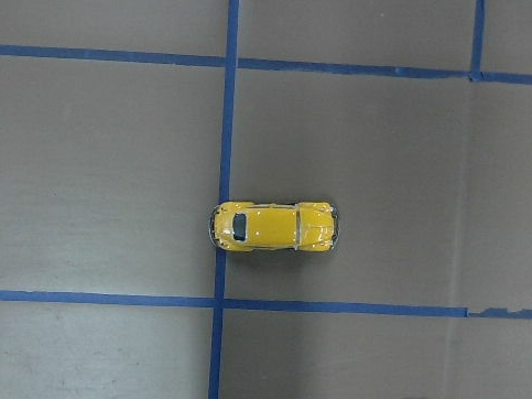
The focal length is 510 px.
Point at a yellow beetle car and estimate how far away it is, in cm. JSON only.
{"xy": [243, 225], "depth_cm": 47.9}
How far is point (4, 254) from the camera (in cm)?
50.4
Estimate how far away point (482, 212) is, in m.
0.518
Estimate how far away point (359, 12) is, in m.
0.505
